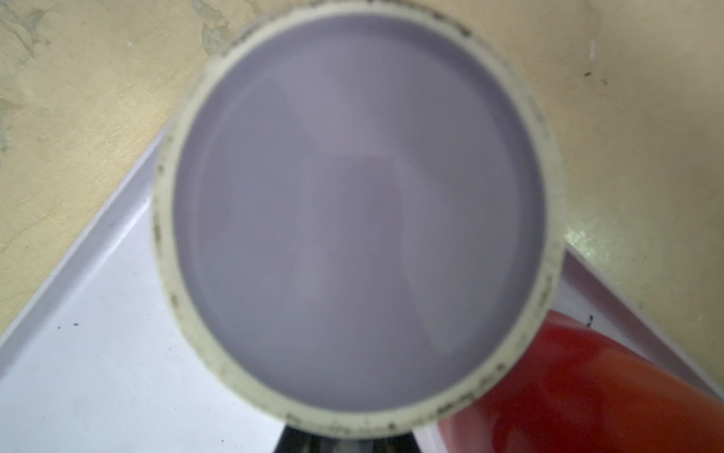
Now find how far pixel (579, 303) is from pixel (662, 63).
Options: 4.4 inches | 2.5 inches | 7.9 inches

4.4 inches

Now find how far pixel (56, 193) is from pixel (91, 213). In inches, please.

0.8 inches

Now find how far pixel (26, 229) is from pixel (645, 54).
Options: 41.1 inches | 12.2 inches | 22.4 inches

12.2 inches

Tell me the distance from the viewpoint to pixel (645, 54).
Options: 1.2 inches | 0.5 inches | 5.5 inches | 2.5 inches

5.5 inches

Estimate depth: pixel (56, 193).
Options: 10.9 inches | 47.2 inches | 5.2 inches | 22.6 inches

5.2 inches

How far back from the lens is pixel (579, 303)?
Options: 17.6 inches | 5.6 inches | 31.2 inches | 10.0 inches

5.6 inches

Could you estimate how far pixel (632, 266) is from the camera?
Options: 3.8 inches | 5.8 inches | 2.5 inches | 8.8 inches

5.8 inches

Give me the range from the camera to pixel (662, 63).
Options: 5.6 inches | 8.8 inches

5.6 inches

